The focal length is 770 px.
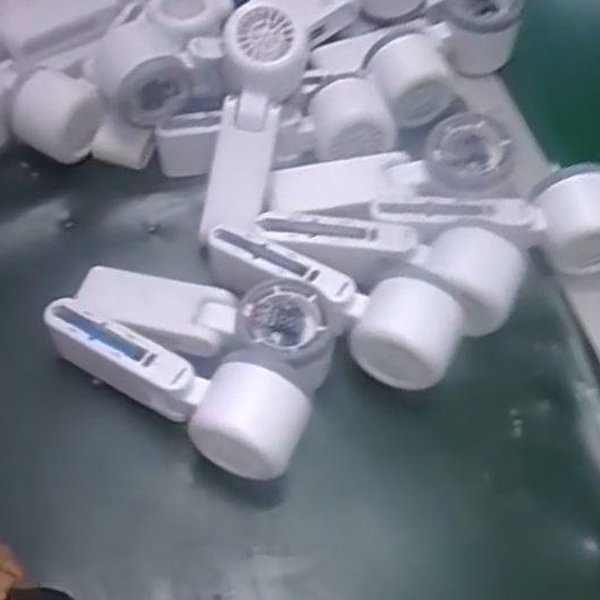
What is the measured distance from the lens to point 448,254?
1.636 ft

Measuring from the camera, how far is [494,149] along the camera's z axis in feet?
1.709

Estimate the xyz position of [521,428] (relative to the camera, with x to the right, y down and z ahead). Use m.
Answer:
(0.132, 0.077, 0.474)

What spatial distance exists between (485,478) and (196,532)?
172 millimetres

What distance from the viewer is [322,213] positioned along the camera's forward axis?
0.515 metres

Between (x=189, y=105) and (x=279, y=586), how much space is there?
0.334 meters

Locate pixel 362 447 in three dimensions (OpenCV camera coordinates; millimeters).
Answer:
(36, 87, 455)

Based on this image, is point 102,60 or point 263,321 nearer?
point 263,321

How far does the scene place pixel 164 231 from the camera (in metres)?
0.538

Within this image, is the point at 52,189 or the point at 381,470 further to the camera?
the point at 52,189

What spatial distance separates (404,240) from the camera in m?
0.500

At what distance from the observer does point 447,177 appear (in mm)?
522

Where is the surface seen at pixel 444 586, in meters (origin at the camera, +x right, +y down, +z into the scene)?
(0.077, 0.155, 0.420)

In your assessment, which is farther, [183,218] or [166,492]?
[183,218]

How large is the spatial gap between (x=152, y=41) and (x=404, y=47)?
18.7cm

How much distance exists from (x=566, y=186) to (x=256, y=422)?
0.267 meters

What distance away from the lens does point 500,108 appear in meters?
0.657

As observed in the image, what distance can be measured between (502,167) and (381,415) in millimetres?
183

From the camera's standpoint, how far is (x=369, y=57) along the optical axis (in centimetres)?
58.9

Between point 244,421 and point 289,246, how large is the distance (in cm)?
13.1

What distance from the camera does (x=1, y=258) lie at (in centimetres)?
51.2
